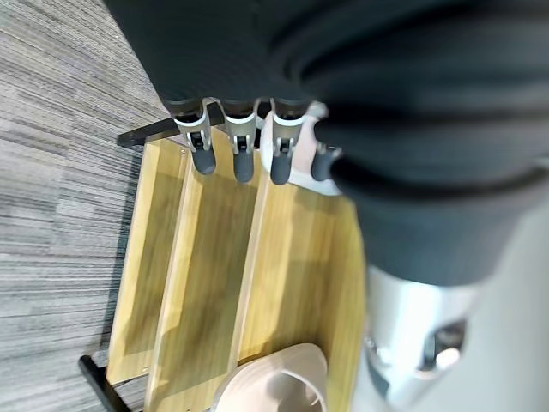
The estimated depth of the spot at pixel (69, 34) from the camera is 51 cm.
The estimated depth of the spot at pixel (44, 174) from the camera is 51 cm.
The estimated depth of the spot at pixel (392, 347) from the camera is 6 cm.
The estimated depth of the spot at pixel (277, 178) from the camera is 18 cm.
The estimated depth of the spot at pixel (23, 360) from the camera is 52 cm.
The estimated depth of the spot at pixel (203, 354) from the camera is 50 cm.
